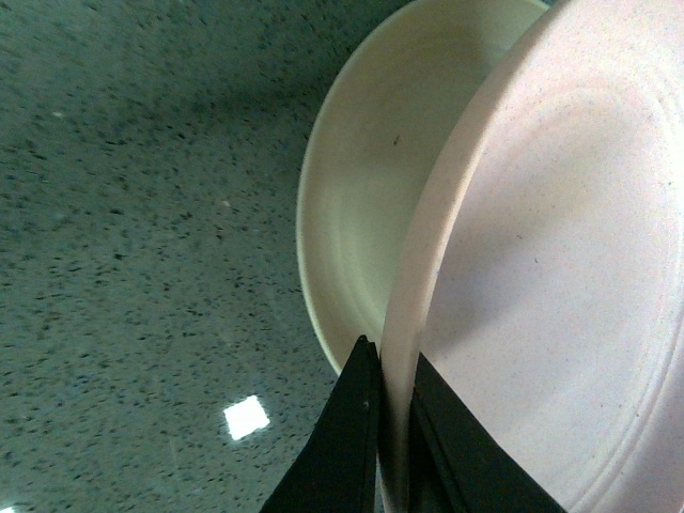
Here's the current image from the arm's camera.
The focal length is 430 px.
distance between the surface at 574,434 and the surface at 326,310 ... 10.6 centimetres.
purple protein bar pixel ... Not in the image.
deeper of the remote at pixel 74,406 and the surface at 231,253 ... Not found.
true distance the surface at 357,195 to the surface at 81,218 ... 10.8 centimetres.
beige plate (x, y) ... 358,182
